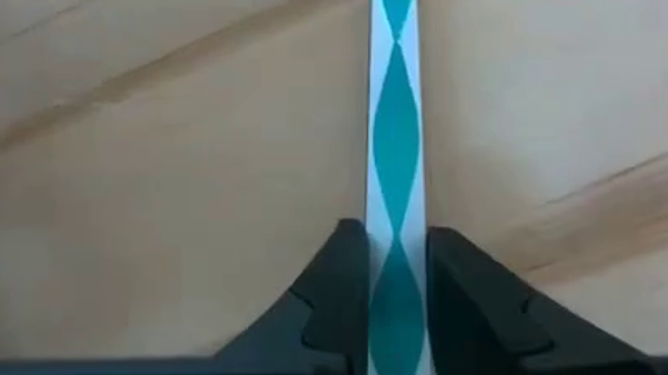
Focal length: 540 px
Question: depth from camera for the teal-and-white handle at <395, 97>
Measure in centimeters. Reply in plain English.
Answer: Around 9.9 cm.

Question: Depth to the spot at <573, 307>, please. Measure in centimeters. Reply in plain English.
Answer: Looks like 10.7 cm.

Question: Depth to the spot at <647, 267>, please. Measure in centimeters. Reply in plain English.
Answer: Estimated at 10.5 cm.

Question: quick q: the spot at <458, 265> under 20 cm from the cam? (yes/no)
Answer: yes

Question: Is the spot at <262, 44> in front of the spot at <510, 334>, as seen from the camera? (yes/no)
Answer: no

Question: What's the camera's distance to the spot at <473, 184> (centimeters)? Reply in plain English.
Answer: 10.4 cm.

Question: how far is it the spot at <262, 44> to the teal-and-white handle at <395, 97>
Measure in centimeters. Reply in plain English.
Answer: roughly 2.7 cm

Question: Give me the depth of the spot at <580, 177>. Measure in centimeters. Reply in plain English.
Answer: 10.2 cm or so.

